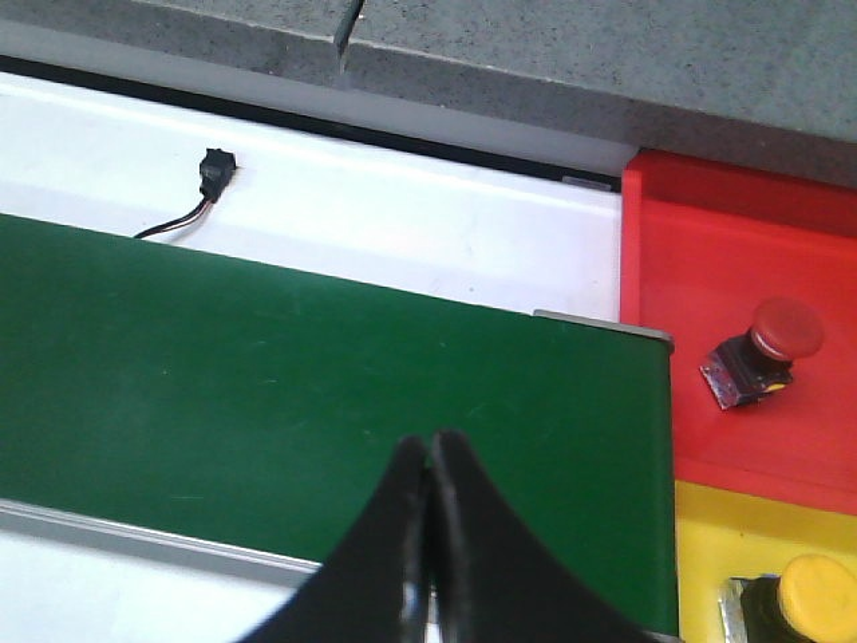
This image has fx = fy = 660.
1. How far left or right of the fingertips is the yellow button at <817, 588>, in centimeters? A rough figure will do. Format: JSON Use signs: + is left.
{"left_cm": -17}
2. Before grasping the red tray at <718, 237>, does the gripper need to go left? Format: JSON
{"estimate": false}
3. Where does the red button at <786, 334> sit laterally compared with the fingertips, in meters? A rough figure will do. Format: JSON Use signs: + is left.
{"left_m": -0.19}
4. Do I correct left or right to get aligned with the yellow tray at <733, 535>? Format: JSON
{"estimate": "right"}
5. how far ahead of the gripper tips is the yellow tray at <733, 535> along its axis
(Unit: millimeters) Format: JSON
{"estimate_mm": 211}
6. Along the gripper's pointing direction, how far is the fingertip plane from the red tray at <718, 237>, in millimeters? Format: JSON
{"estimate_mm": 390}
